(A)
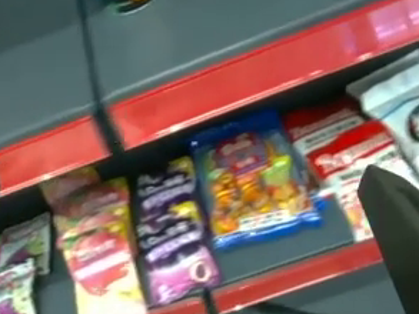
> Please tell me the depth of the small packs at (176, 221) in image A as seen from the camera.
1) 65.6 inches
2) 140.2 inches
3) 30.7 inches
3
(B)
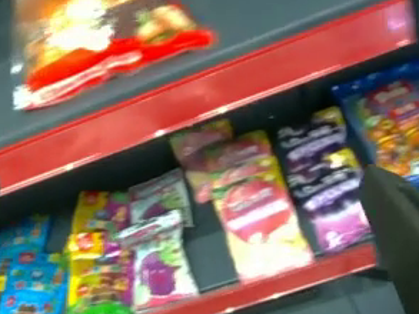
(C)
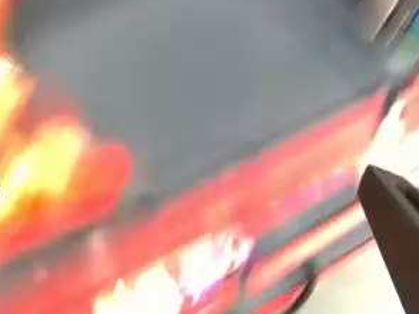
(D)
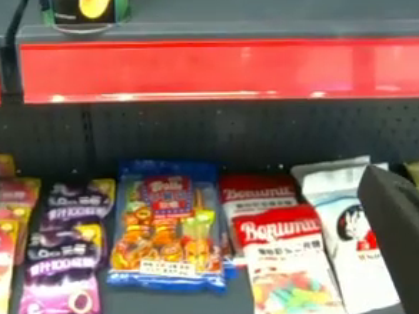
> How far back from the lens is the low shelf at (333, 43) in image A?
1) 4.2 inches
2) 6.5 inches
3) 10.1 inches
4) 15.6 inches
4
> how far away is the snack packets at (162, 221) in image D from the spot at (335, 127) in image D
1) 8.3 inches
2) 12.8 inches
2
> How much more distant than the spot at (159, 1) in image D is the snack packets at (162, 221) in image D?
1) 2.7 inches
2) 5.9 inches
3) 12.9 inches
3
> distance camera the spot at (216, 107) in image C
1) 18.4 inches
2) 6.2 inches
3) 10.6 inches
3
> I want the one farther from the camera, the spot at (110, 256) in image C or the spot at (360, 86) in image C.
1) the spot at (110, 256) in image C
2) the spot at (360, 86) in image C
2
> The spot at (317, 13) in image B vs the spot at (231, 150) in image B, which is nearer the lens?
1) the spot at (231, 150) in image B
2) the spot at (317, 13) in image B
2
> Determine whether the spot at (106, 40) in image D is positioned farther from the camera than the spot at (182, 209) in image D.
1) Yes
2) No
2
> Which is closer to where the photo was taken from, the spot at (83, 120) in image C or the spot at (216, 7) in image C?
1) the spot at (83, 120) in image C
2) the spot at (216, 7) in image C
1
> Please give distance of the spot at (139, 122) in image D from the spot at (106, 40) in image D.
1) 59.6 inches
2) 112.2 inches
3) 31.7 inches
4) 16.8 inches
4
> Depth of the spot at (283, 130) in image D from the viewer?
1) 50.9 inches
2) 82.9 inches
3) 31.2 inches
3
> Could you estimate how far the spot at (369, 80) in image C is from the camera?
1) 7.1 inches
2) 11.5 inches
2
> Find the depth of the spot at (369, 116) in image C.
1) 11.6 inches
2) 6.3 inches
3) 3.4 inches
1
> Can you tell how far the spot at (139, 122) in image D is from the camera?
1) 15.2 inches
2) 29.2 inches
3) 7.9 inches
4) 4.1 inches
2
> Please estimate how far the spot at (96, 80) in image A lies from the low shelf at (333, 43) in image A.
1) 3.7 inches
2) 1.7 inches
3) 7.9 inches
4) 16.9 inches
3
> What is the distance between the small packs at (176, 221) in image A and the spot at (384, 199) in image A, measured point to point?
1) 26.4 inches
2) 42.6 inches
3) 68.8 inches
1
